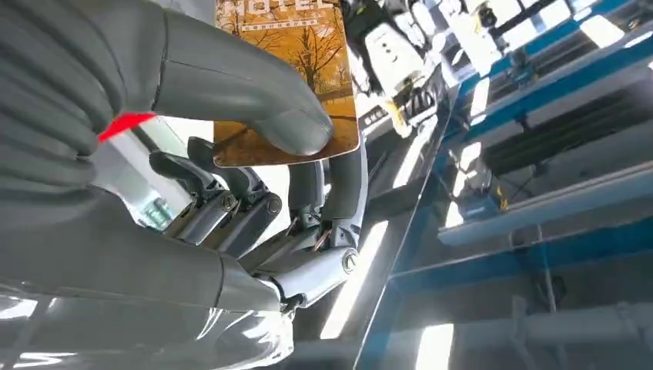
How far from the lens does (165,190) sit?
12.279ft

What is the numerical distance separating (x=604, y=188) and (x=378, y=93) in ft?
4.931

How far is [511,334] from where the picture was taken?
1.822 m

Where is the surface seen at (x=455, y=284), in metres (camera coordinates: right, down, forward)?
(0.895, 0.672, 2.315)

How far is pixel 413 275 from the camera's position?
2427 millimetres

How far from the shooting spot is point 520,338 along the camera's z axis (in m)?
1.778

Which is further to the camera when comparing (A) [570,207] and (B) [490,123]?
(B) [490,123]

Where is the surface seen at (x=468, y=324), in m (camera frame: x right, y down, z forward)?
(0.872, 0.841, 2.040)

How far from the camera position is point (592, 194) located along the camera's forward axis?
2061 millimetres

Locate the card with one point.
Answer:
(327,68)

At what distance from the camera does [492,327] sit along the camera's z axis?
1.924 metres

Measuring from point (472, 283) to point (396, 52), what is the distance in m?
1.585

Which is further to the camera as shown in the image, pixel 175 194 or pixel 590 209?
pixel 175 194

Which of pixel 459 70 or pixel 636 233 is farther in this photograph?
pixel 459 70

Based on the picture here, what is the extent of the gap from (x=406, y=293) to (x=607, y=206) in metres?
1.411

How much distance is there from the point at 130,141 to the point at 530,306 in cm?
385.4

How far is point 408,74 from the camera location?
6.563ft

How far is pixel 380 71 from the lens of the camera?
199.6cm
